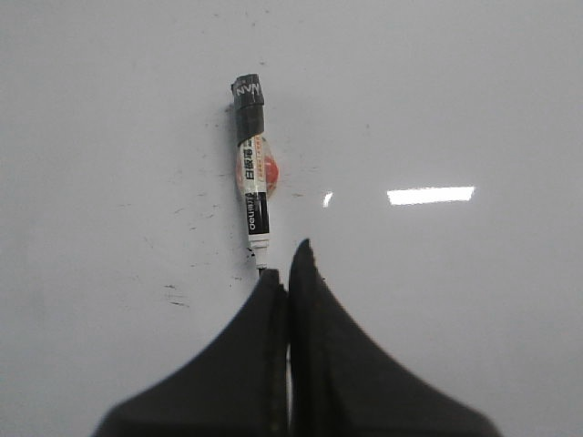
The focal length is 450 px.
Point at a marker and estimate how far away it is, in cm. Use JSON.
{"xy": [251, 168], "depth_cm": 29.0}
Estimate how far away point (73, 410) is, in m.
0.31
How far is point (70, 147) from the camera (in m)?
0.31
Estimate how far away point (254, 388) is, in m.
0.06
